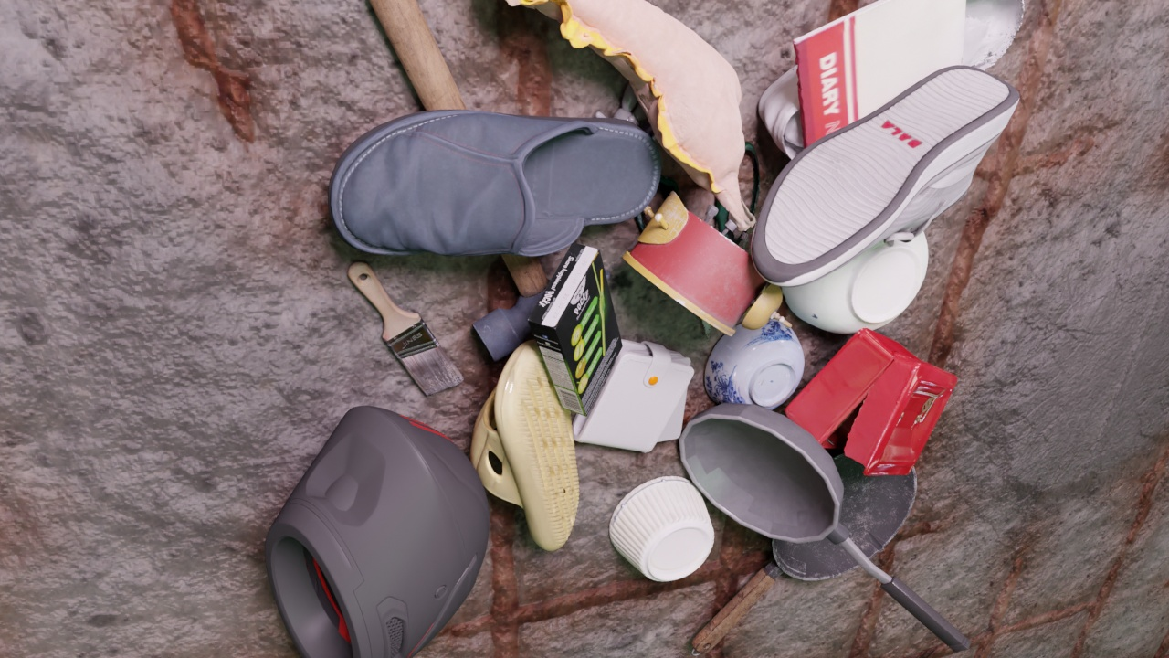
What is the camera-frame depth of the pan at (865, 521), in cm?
103.1
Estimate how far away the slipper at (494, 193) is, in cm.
62.7
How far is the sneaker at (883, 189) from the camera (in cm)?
70.1
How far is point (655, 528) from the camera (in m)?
0.891
